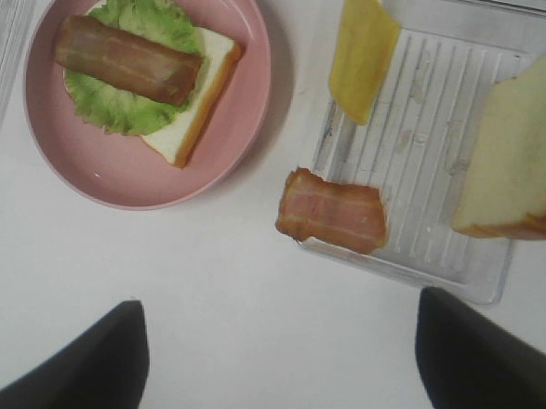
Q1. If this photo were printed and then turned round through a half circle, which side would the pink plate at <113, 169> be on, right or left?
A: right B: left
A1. A

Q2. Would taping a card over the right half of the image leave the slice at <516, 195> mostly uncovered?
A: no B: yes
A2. A

